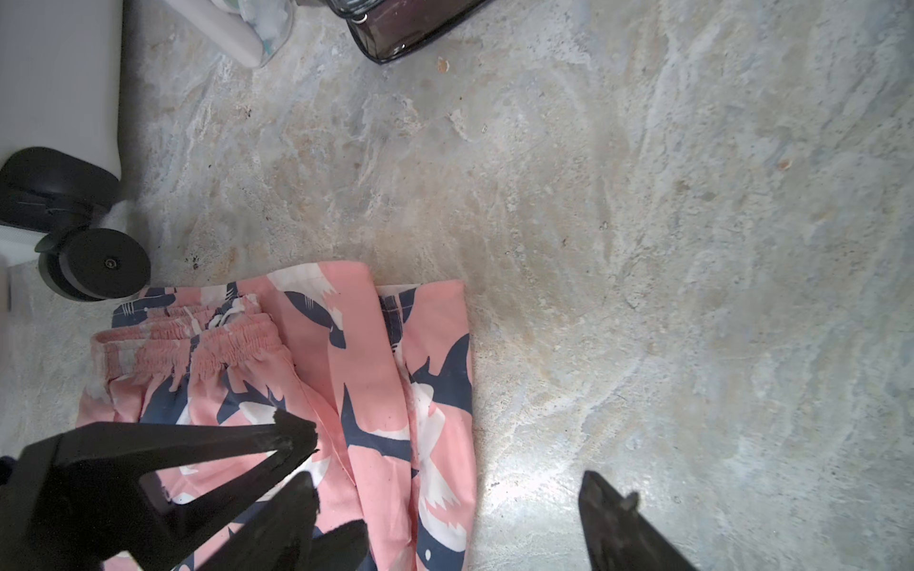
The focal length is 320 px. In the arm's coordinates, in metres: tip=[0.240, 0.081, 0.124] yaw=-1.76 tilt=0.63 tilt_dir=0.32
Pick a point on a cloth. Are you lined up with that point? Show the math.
Cloth: pixel (372, 346)
Where the gripper would land if it went straight down: (497, 404)
Error right in the picture ≈ -0.078 m
Error up in the picture ≈ 0.034 m
Picture right, in the arm's axes = (cos(yaw), sin(yaw)) = (cos(-1.76), sin(-1.76)) = (-0.188, -0.982)
Picture up, in the arm's axes = (-sin(yaw), cos(yaw)) = (0.982, -0.188)
Move = error right × picture right + error up × picture up = -0.078 × (-0.188, -0.982) + 0.034 × (0.982, -0.188) = (0.048, 0.070) m
New position = tip + move = (0.240, 0.081) + (0.048, 0.070) = (0.288, 0.151) m
Length of the move = √(0.048² + 0.070²) = 0.085 m
Lined up (within 0.02 m)? 0.085 ≥ 0.02, so no
